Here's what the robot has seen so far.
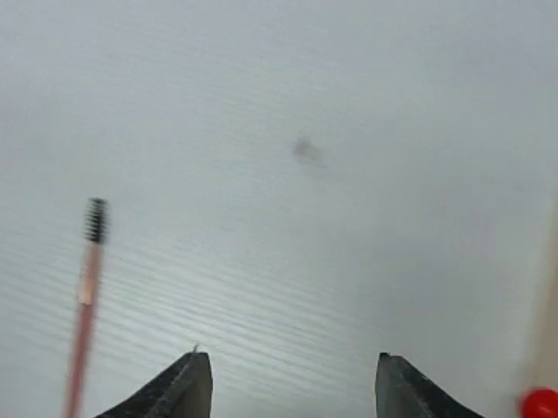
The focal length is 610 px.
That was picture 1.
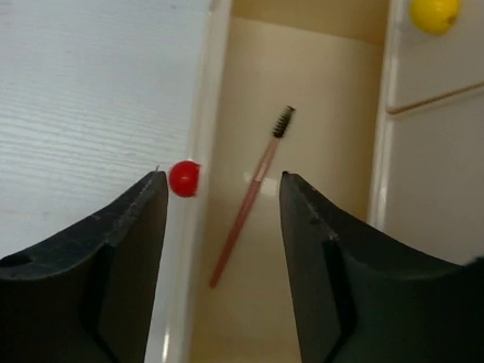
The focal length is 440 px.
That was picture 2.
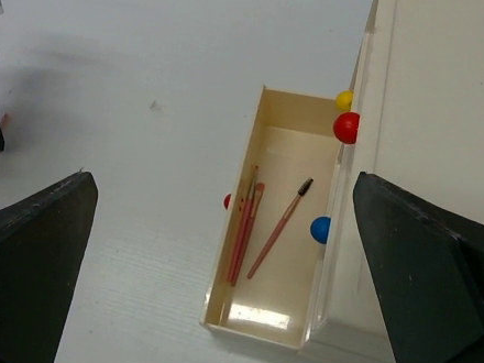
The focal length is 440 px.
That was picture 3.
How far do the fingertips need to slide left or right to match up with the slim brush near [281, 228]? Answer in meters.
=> 0.057 right
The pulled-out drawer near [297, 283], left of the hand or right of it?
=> right
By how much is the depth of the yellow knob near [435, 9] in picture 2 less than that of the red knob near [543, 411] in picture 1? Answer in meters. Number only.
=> 0.078
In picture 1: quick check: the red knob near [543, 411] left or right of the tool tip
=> right
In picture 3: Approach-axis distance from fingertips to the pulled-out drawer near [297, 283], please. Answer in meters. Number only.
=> 0.068
